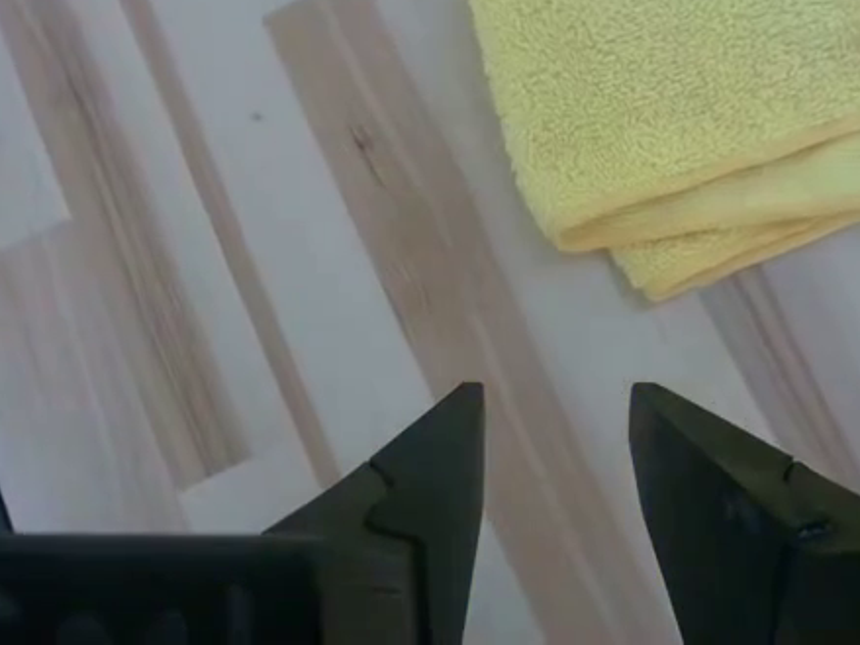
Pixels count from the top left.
Query: Left of the end effector or right of it, where's the yellow towel @ (x=755, y=87)?
Result: right
Query: If we only count the gripper's forward direction, how far is the yellow towel @ (x=755, y=87) from the fingertips in millimetres? Leave out the unit.
Result: 116
Query: Would the jaws have to travel up or down in the wrist-cam image to be aimed directly at the yellow towel @ (x=755, y=87)?
Result: up
